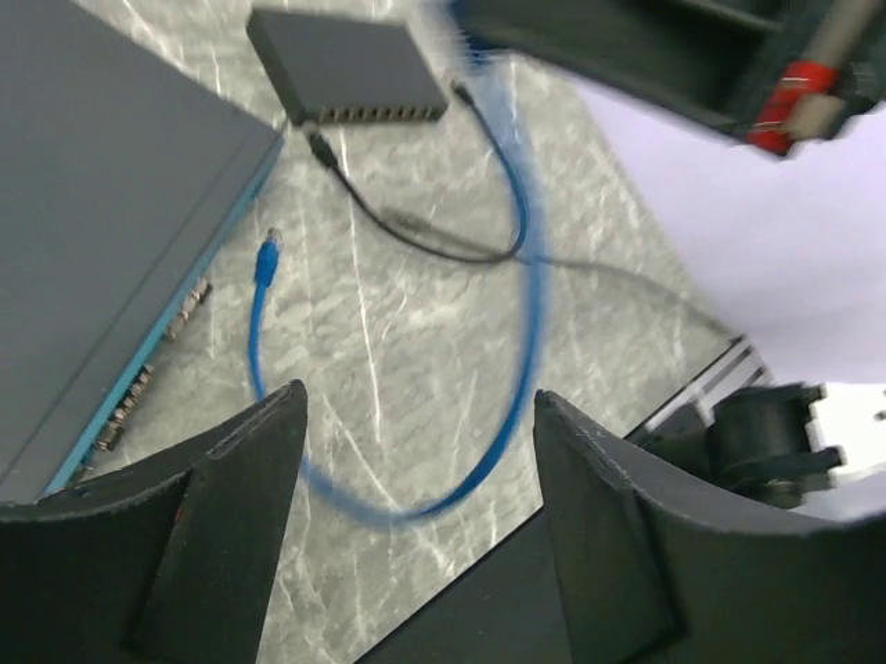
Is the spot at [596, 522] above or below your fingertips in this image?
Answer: below
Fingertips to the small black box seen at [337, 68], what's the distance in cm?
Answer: 39.2 cm
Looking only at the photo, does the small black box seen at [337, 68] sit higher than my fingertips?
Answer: yes
